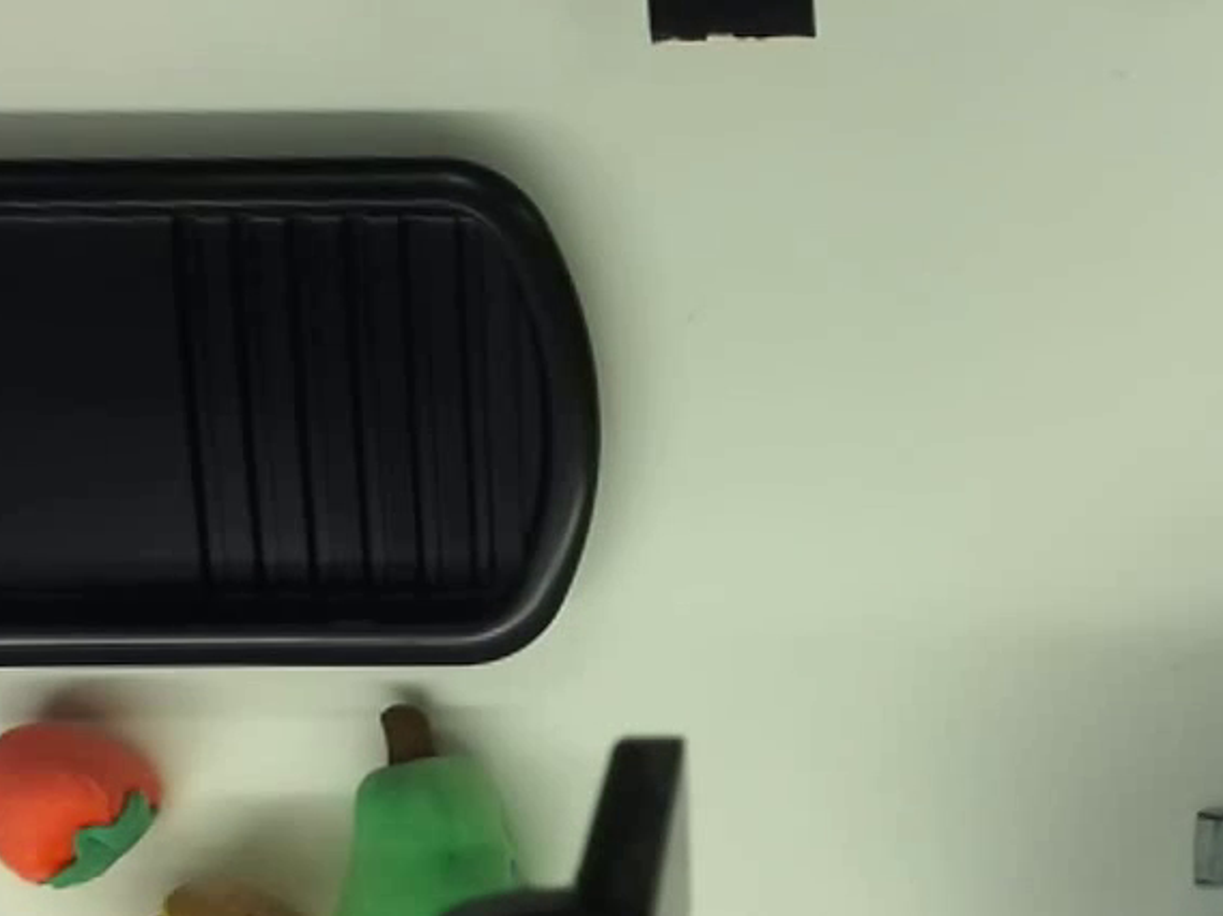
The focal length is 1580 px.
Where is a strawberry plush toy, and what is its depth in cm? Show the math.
Position in the image: (56, 803)
Endpoints: (0, 734), (120, 854)
Apparent span = √((120 − 0)² + (854 − 734)²) = 170 px
True span ≈ 5.2 cm
Distance from the camera = focal length × true span ÷ apparent span = 1580 × 5.2 ÷ 170 = 48.3 cm
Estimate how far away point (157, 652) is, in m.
0.489
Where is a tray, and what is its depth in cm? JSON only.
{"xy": [170, 650], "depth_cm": 48.8}
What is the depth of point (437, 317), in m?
0.493
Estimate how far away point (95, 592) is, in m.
0.509
